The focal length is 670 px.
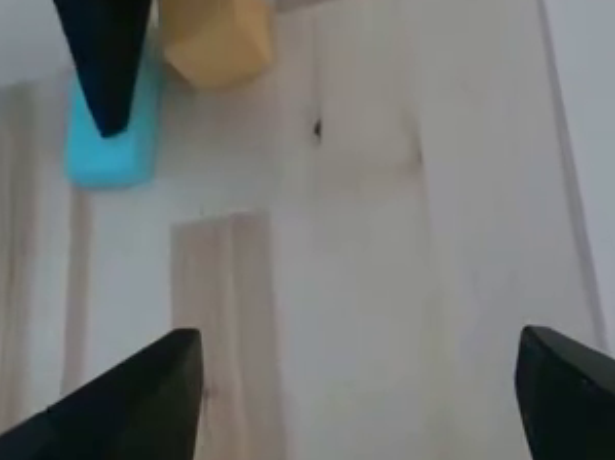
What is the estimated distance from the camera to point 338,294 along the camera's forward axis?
208 millimetres

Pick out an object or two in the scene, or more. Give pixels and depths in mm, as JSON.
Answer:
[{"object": "orange block", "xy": [208, 21], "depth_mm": 216}]

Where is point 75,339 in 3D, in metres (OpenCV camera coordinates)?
(-0.083, 0.039, 0.236)

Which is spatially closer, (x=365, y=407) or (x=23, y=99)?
(x=365, y=407)

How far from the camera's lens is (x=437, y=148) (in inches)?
8.28

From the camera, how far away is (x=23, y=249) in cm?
25.5

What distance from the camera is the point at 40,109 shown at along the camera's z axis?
272 mm

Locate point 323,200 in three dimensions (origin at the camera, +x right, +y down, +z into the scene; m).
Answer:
(0.005, -0.010, 0.218)

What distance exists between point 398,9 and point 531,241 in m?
0.093

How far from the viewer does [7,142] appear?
0.273 meters

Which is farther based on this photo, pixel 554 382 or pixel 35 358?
pixel 35 358

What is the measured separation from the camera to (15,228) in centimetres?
25.9

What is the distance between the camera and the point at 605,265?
0.605 feet

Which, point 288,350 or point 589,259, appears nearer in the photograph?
point 589,259

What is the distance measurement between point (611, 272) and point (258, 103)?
0.128 m

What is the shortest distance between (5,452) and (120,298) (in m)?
0.174

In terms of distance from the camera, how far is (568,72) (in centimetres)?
20.3

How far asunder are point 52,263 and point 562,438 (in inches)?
8.13
